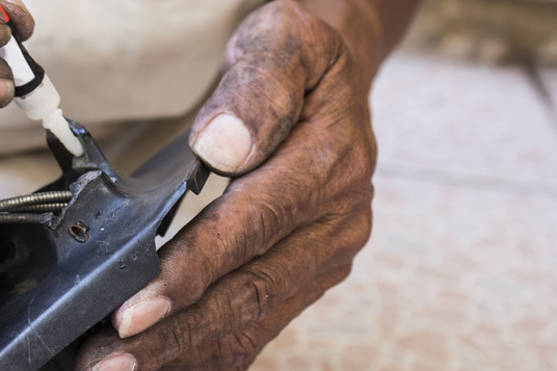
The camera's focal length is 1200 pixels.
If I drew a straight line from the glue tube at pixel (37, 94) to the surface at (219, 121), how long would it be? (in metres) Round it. The distance is about 0.05 metres.
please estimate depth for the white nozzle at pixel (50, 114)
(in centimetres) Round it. 35 centimetres, roughly.
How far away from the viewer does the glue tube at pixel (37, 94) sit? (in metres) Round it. 0.35 metres or so.
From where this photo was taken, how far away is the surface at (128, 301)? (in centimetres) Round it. Depth: 33 centimetres.
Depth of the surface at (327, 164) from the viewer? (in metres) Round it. Close to 0.38 metres.
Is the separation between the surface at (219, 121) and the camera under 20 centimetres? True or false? False.
